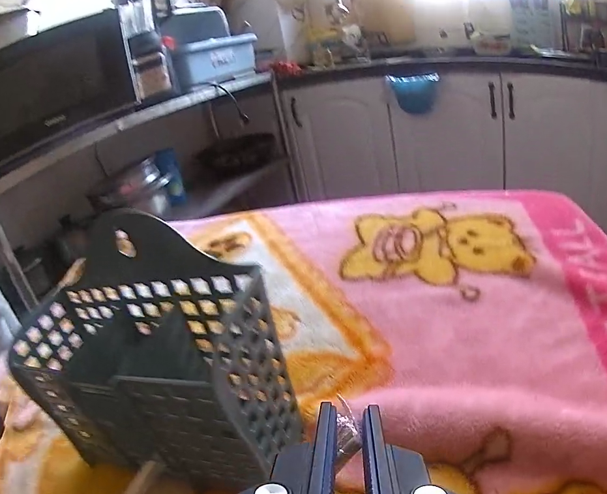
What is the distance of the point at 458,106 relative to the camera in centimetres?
126.2

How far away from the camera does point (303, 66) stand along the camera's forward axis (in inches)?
65.68

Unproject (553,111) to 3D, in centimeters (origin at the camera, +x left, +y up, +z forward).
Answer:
(-80.6, 49.7, 110.3)

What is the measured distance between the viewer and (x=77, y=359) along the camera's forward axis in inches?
7.90

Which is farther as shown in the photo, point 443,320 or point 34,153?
point 34,153

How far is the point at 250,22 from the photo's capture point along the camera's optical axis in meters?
1.690

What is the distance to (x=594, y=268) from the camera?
326mm

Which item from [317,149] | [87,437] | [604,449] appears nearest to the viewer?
[604,449]

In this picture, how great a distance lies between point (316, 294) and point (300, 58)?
5.804ft

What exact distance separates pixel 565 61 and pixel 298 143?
1.094m

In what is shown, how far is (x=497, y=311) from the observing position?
0.308 meters

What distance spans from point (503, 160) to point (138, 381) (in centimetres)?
140.4

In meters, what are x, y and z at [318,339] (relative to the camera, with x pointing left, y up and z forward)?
(-0.012, -0.077, 0.328)

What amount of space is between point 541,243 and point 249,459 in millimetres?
377

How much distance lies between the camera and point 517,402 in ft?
0.680

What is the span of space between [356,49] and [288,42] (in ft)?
1.105

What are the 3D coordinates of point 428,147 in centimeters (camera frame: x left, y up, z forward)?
(-44.4, 37.5, 138.9)

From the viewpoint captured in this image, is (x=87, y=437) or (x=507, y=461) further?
(x=87, y=437)

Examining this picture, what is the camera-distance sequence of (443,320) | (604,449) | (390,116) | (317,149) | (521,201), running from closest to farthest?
(604,449)
(443,320)
(521,201)
(390,116)
(317,149)

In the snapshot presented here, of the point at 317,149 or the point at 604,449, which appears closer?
the point at 604,449

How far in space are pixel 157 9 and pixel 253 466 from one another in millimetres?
1279

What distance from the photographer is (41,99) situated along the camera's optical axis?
0.701 m

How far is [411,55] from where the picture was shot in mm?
1708
